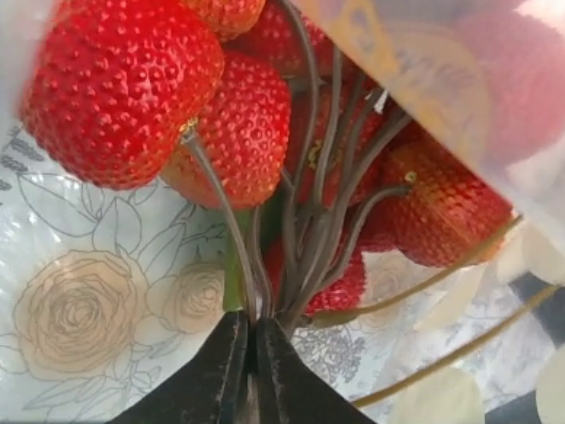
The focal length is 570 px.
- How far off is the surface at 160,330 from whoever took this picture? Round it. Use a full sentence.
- The scene depth at the surface at 160,330 is 18 cm.
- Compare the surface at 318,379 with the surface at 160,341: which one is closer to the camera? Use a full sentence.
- Of the two, the surface at 318,379 and the surface at 160,341, the one nearest the camera is the surface at 318,379.
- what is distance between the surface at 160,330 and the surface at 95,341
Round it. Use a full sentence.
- The real-world distance between the surface at 160,330 and the surface at 95,341 is approximately 2 cm.
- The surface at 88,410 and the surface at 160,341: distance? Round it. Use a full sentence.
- Measured point to point, the surface at 88,410 and the surface at 160,341 are 3 cm apart.
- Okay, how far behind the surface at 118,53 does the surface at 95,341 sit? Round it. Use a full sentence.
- Seen from the camera, the surface at 95,341 lies further off than the surface at 118,53 by about 5 cm.
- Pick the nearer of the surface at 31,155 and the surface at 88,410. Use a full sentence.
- In the depth comparison of the surface at 31,155 and the surface at 88,410, the closer one is the surface at 31,155.
